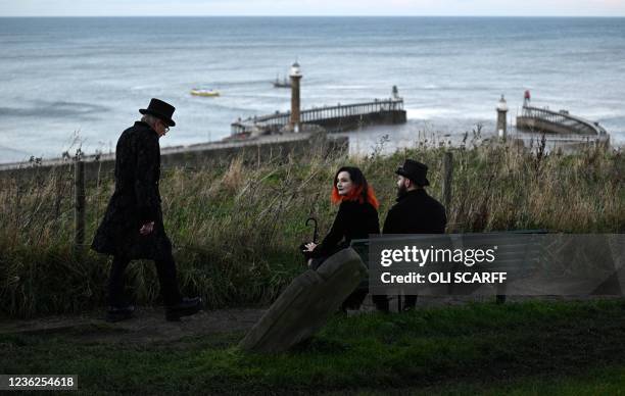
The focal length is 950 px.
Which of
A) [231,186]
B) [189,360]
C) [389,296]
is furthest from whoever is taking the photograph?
[231,186]

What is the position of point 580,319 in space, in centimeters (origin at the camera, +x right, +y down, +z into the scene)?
(209, 95, 738)

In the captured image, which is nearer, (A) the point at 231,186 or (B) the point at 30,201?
(B) the point at 30,201

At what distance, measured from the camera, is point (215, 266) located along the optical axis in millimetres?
8297

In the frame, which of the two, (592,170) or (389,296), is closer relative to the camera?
(389,296)

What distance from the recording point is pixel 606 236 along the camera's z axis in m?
9.76

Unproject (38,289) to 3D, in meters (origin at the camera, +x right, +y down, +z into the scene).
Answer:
(-2.24, 0.75, 7.72)

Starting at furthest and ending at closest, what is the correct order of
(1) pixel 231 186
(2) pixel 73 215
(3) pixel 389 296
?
(1) pixel 231 186 > (2) pixel 73 215 > (3) pixel 389 296

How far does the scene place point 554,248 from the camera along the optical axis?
9352 mm

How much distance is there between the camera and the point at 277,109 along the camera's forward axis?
6931 centimetres

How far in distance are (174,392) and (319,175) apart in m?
7.63

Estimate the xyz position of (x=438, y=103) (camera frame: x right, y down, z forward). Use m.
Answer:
(9.55, -7.15, 71.62)

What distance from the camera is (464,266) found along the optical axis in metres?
7.64

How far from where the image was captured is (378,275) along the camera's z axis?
23.7ft

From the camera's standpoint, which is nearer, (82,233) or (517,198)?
(82,233)

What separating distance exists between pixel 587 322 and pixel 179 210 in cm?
418

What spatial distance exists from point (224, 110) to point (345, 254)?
6275cm

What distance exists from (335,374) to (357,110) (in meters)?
49.4

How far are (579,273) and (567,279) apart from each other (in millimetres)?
215

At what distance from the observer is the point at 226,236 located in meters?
8.68

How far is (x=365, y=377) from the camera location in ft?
19.3

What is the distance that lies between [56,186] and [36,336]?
225 cm

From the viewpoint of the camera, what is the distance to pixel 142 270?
8.01m
